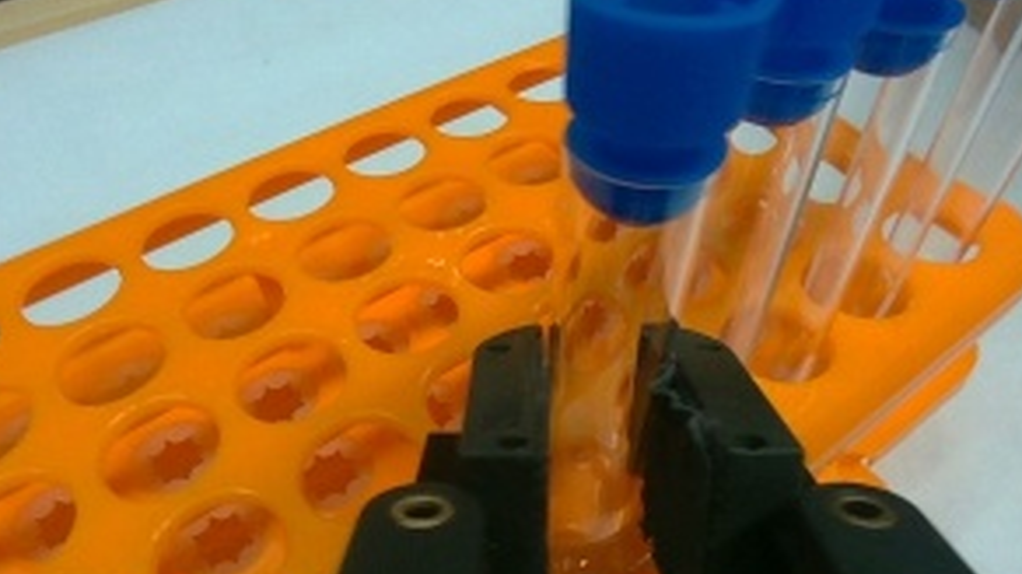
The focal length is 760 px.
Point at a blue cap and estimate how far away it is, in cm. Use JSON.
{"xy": [635, 78], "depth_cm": 5.4}
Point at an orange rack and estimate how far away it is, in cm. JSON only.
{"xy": [99, 439], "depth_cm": 11.9}
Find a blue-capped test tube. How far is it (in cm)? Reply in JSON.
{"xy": [631, 148], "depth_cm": 5.8}
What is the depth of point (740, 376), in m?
0.09
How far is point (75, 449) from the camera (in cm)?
11.7
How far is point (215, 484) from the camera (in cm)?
11.3
